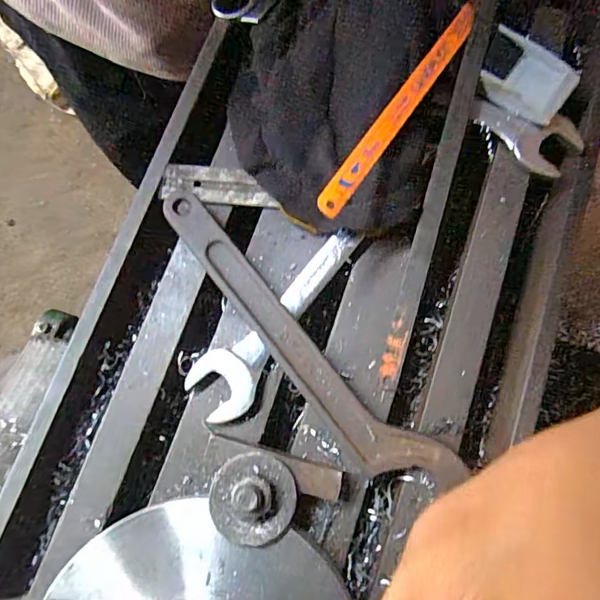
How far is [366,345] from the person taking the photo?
0.28 meters

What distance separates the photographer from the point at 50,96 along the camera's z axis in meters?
1.31

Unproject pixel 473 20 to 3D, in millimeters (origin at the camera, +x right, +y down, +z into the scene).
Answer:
(106, -171, 288)

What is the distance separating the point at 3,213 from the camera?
56.42 inches

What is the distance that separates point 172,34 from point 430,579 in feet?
1.60

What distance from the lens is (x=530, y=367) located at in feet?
0.88

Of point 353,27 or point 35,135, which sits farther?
point 35,135

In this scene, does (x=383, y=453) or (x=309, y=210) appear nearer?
(x=383, y=453)

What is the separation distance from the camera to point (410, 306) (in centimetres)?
27.6

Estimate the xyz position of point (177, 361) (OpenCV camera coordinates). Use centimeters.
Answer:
(-6.9, 3.5, 29.1)

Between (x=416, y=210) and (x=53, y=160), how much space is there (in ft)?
4.79

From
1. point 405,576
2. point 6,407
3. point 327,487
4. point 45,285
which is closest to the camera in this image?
point 405,576

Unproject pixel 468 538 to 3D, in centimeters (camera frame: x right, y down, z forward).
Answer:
(3.1, 4.4, 8.8)

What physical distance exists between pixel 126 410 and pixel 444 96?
10.25 inches

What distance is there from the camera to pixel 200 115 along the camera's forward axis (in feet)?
1.05

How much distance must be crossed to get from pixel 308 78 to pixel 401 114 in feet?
0.24

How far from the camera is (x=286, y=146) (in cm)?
30.0

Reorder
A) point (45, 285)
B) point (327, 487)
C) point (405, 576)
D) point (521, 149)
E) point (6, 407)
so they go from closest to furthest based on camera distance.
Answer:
point (405, 576) → point (327, 487) → point (521, 149) → point (6, 407) → point (45, 285)

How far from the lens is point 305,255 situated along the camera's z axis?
0.965 feet

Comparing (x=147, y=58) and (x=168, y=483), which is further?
(x=147, y=58)

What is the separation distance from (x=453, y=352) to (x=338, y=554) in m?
0.12

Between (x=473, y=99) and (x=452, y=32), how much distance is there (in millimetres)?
41

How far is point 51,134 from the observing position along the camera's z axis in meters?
1.48
